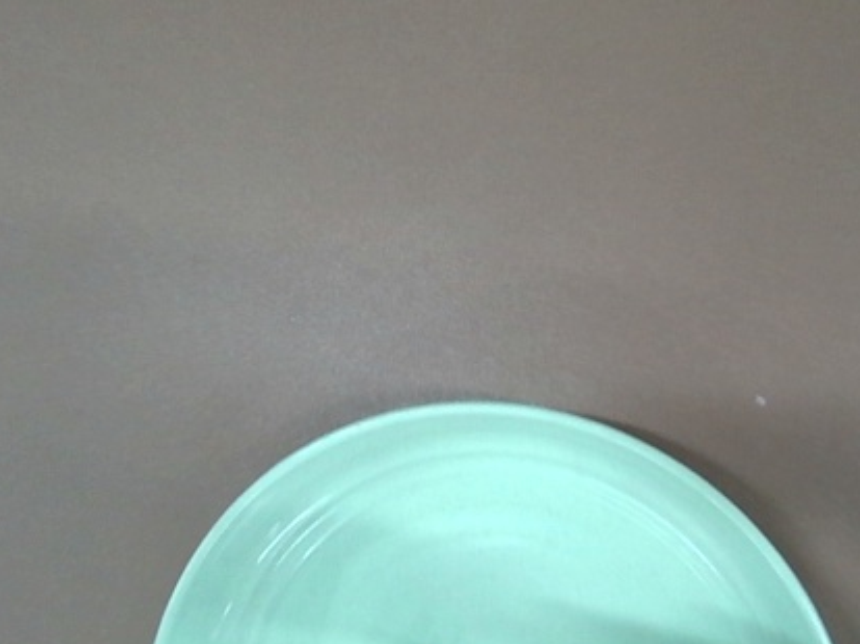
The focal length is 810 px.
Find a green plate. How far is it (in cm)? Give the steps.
Pixel: (530, 543)
Endpoints: (172, 601), (812, 606)
Size in the image = √((812 − 172)² + (606 − 601)²) = 640 px
True size ≈ 17.6 cm
Distance from the camera = focal length × true size ÷ size in the image = 810 × 17.6 ÷ 640 = 22.3 cm
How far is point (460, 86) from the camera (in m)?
0.241
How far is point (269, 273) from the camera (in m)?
0.251
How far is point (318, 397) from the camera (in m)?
0.250
